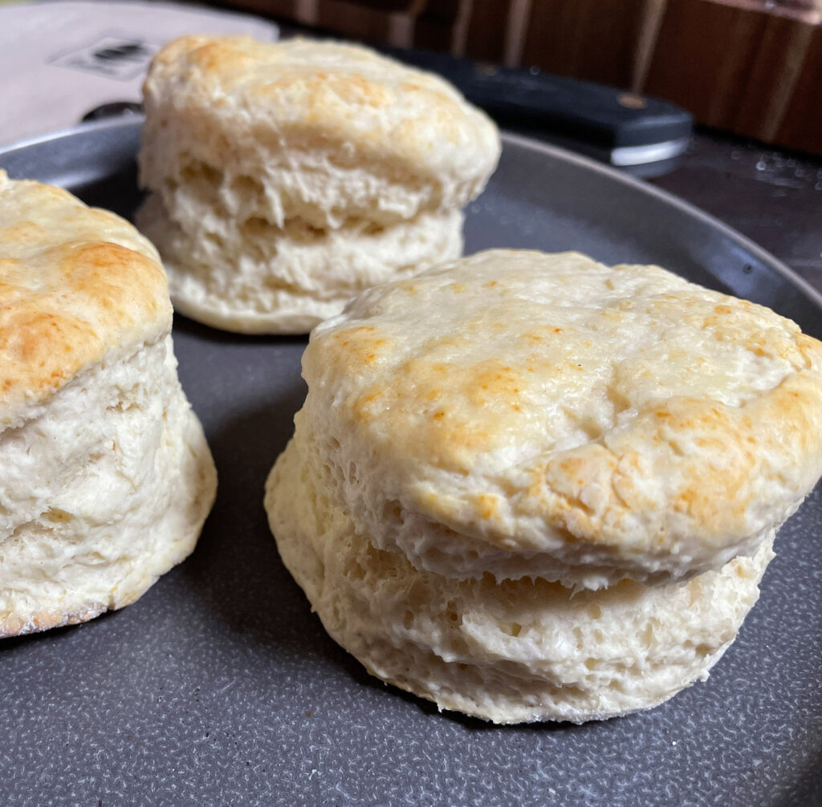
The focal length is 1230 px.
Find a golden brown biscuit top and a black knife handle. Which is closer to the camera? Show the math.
Golden brown biscuit top: at (327, 100), depth ≈ 21.2 cm
Black knife handle: at (558, 102), depth ≈ 28.8 cm
Depths: 21.2 < 28.8
Closer: golden brown biscuit top
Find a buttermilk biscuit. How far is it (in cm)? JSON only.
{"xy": [301, 176], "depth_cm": 21.4}
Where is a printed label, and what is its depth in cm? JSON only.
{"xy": [111, 57], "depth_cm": 33.7}
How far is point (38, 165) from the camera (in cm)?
24.8
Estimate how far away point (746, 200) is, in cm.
30.0
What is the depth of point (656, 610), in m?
0.168
